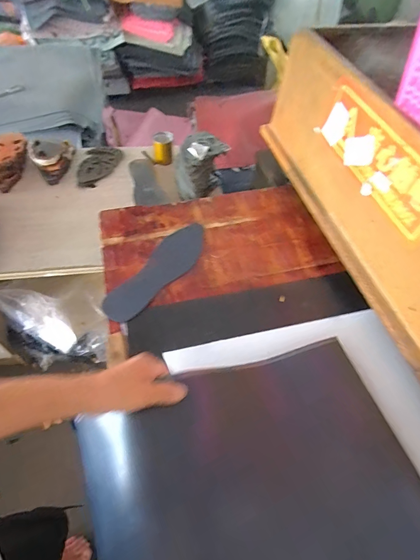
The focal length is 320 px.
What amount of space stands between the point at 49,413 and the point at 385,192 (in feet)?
2.084

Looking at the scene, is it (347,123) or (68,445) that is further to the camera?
(68,445)

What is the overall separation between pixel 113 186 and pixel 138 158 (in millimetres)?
157

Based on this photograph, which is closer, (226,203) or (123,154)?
(226,203)

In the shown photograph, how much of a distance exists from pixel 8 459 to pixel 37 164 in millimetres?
1120

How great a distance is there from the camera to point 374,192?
1.979ft

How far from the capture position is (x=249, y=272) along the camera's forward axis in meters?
0.741

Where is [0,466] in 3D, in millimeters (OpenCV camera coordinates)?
(-807, 717, 1222)

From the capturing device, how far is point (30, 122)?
1523 millimetres

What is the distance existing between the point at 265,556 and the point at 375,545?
18.4 cm

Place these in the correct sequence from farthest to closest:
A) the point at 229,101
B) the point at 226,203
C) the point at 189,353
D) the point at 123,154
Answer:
the point at 229,101 > the point at 123,154 > the point at 226,203 > the point at 189,353

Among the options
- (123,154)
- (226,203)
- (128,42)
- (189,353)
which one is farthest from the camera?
(128,42)

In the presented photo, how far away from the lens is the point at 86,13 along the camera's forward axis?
2.084 meters

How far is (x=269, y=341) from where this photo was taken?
0.608m

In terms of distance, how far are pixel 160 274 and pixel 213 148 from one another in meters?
0.479

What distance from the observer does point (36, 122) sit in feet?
5.001

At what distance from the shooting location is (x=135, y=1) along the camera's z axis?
6.560ft

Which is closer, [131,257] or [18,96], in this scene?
[131,257]

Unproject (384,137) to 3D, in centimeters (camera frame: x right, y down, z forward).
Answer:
(31.0, -25.3, 56.5)

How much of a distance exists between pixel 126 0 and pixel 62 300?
199.3 centimetres

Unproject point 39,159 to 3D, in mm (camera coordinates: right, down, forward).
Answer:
(-564, -399, 1044)

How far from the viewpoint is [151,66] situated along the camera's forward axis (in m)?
2.421

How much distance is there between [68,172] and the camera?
108.7 cm
